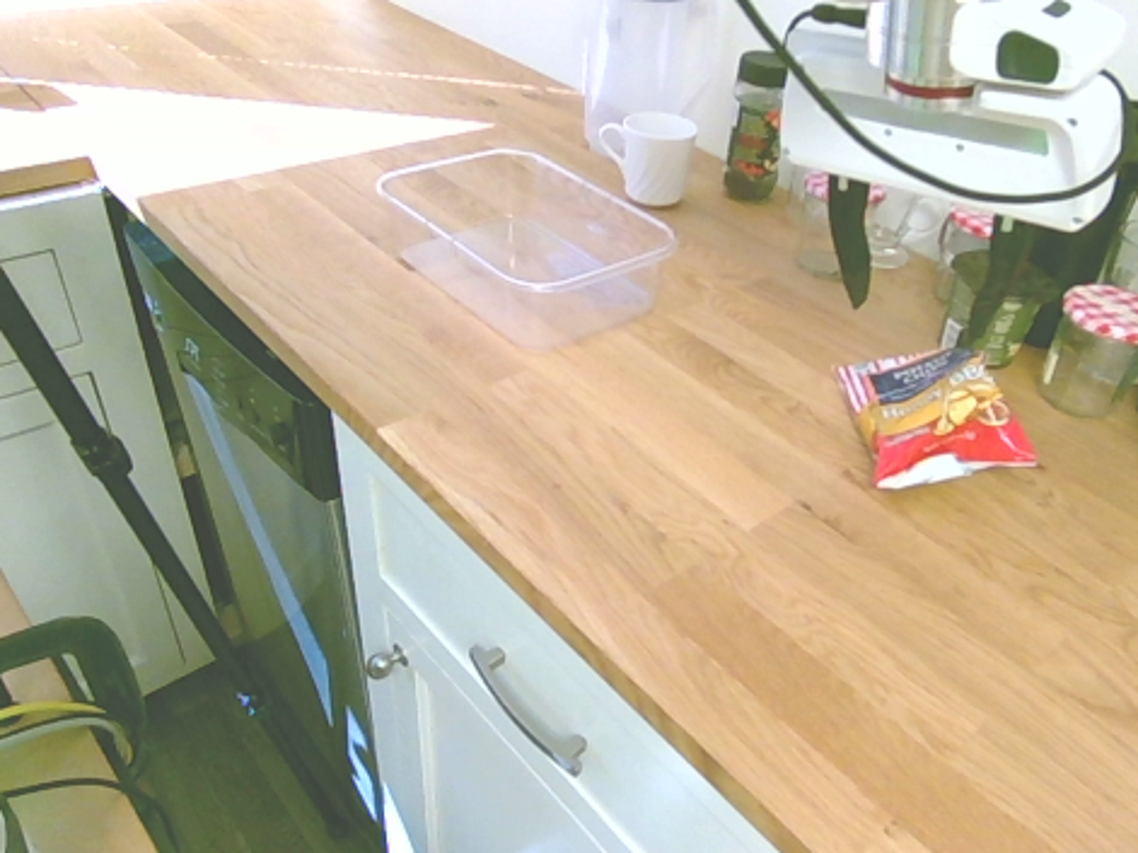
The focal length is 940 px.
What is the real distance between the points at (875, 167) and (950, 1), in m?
0.116
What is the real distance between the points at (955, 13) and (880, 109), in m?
0.085
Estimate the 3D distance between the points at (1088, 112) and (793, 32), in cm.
18.9
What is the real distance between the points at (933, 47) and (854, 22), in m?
0.078
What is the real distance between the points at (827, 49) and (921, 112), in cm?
6.9
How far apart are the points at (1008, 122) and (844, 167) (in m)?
0.107
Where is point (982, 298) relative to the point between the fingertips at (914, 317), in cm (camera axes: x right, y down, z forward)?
2.6, -0.5, -5.5
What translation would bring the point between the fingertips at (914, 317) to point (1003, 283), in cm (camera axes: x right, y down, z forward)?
3.9, -1.4, -5.5
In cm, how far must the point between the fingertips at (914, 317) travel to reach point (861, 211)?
8.1
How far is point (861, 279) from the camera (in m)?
0.635
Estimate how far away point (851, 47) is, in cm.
54.8
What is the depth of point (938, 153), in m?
0.534
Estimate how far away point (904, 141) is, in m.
0.544
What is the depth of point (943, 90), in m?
0.504
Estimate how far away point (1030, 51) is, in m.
0.458
